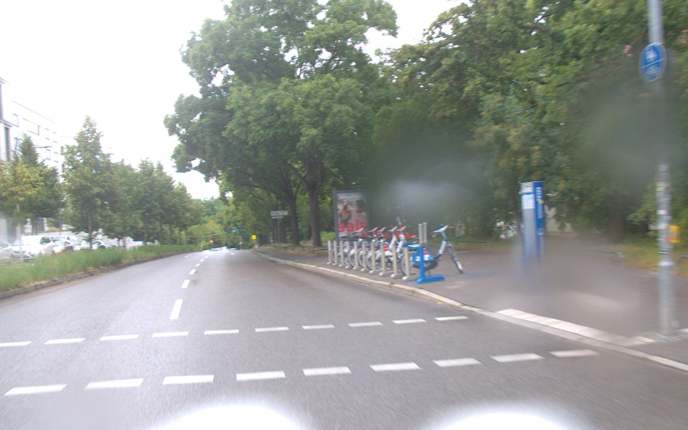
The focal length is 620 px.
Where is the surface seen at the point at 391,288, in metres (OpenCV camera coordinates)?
(1.04, 1.53, 13.60)

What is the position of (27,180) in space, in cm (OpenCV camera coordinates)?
(-1053, -110, 2085)

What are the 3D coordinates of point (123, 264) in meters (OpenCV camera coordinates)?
(-10.93, 2.32, 31.03)

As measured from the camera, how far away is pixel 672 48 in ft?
23.4

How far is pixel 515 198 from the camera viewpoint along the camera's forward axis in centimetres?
2131

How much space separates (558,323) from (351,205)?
1710 centimetres

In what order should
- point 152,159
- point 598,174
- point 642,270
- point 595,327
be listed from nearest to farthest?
1. point 595,327
2. point 642,270
3. point 598,174
4. point 152,159

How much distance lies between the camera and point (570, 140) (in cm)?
1726

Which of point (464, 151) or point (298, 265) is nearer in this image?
point (464, 151)

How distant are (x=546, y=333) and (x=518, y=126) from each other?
10.2 metres

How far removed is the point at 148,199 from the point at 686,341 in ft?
144

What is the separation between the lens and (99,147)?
30.4 metres

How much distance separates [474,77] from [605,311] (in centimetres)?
1404

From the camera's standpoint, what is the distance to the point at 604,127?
19.2 m

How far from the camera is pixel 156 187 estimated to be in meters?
48.7

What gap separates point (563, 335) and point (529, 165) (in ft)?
33.5

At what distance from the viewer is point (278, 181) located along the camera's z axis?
40.8 m

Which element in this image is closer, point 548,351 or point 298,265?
point 548,351

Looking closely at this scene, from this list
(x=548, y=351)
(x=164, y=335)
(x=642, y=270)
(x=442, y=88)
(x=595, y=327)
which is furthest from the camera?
(x=442, y=88)

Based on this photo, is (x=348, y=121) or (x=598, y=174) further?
(x=348, y=121)

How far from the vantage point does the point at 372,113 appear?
26.4 m

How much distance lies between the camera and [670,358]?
20.6 ft

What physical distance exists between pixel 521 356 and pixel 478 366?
2.23 ft
